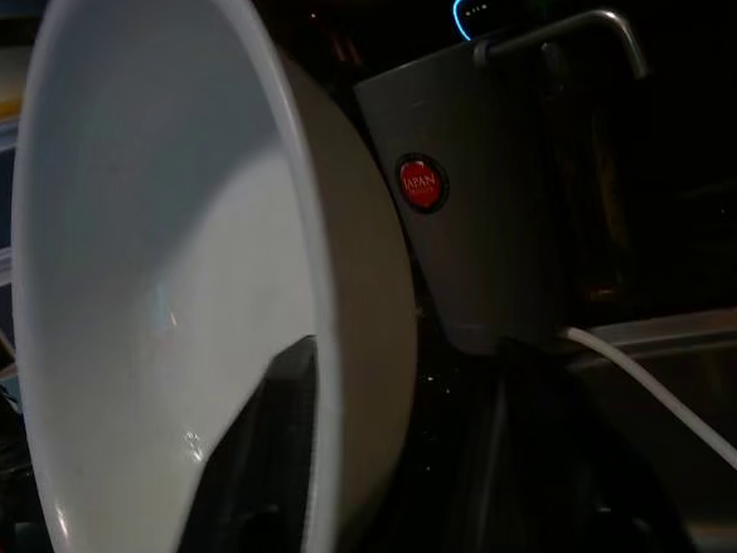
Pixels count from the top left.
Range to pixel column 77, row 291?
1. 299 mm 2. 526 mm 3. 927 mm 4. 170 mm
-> 4
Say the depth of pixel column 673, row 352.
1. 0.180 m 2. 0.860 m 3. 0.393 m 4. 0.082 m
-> 3
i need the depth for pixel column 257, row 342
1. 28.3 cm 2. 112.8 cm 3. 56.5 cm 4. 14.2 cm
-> 4
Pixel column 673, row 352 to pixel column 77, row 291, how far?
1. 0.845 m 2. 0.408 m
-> 2
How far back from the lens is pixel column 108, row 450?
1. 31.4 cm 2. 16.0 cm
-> 2
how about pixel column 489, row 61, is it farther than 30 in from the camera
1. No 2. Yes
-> 1
